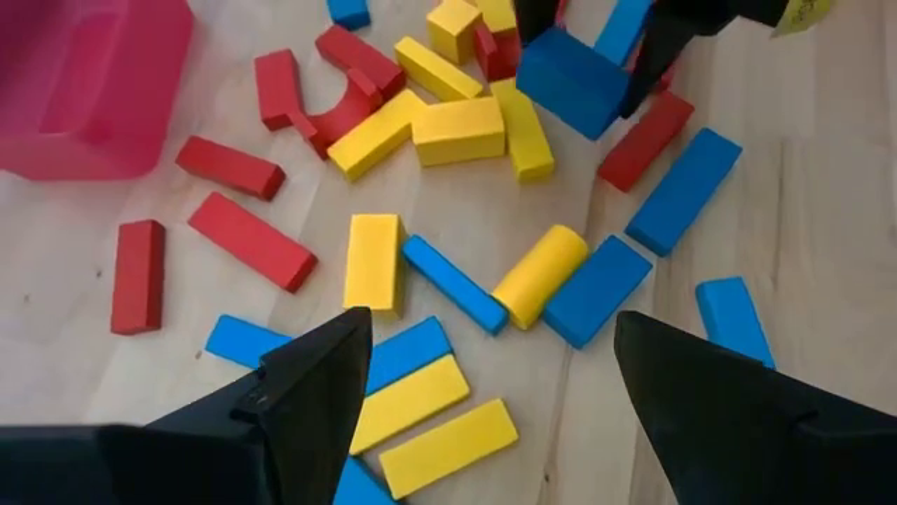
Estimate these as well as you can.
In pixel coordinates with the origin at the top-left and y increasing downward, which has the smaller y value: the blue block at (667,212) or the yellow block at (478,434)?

the blue block

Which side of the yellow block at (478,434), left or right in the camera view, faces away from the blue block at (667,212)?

left

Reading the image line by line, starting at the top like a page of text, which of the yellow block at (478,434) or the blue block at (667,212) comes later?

the yellow block

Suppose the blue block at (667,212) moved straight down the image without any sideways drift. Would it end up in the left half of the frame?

no

